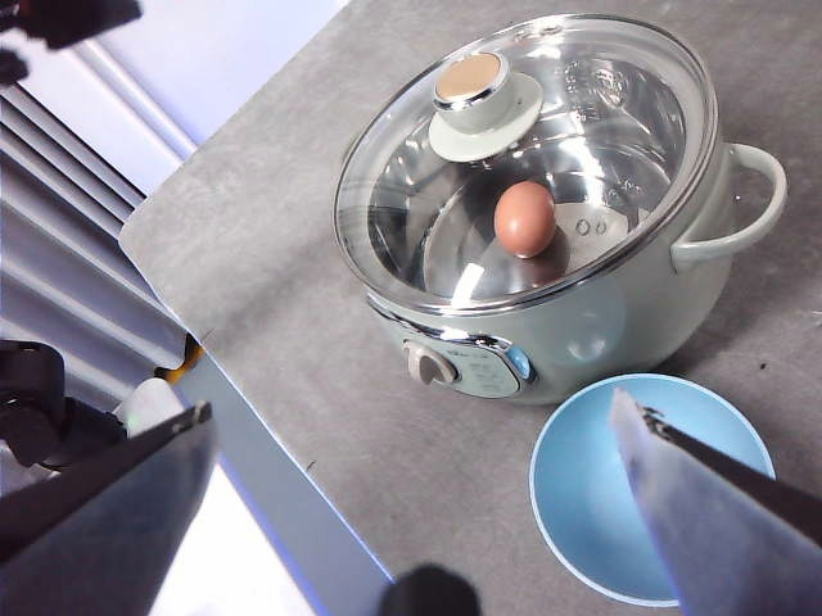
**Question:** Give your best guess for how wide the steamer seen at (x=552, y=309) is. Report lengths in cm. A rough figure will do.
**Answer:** 23 cm

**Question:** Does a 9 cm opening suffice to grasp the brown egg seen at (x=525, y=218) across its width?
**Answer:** Yes

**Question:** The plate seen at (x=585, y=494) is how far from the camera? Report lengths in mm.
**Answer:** 345 mm

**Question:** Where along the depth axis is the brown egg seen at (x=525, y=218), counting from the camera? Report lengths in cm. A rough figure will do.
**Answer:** 38 cm

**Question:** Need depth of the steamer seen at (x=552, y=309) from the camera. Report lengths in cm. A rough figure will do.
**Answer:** 30 cm

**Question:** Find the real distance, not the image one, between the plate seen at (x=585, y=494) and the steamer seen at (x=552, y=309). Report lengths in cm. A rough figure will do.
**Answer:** 12 cm

